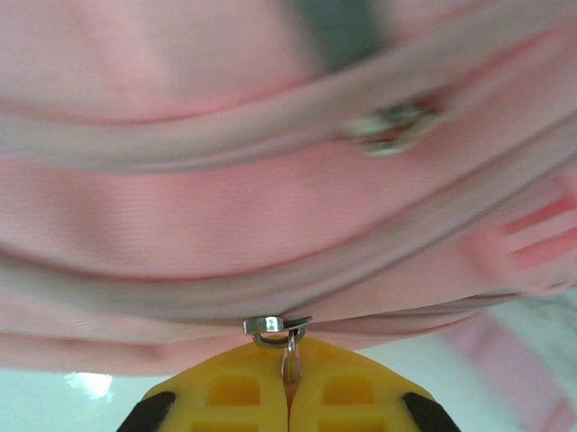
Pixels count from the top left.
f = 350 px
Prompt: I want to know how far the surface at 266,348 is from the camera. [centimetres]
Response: 8.1 centimetres

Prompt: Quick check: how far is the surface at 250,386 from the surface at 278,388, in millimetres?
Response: 8 millimetres

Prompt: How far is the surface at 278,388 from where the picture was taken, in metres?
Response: 0.065 metres

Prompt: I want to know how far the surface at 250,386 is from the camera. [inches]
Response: 2.8 inches

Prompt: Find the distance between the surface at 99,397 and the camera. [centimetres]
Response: 14.1 centimetres

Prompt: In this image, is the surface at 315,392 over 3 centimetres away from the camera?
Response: Yes

